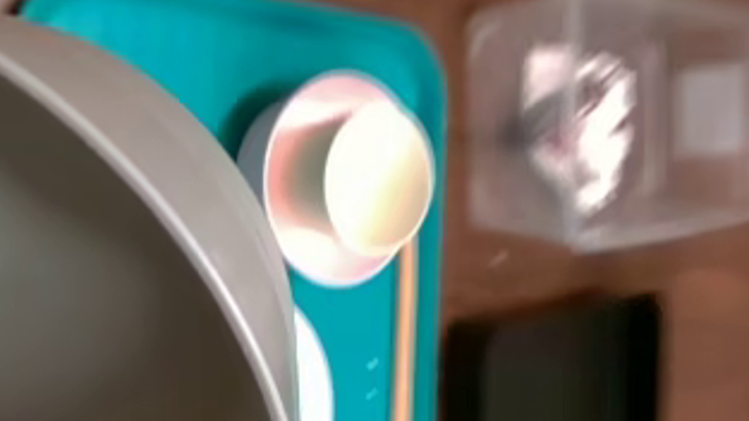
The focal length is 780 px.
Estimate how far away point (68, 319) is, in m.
0.160
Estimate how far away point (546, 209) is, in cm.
53.4
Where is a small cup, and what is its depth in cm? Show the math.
Pixel: (333, 156)
Opposite edges: (291, 96), (393, 255)
Size in the image = √((393 - 291)² + (255 - 96)²) = 189 px
Physical size ≈ 10.0 cm
Depth = focal length × physical size / size in the image = 780 × 10.0 / 189 = 41.3 cm
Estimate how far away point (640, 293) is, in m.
0.717
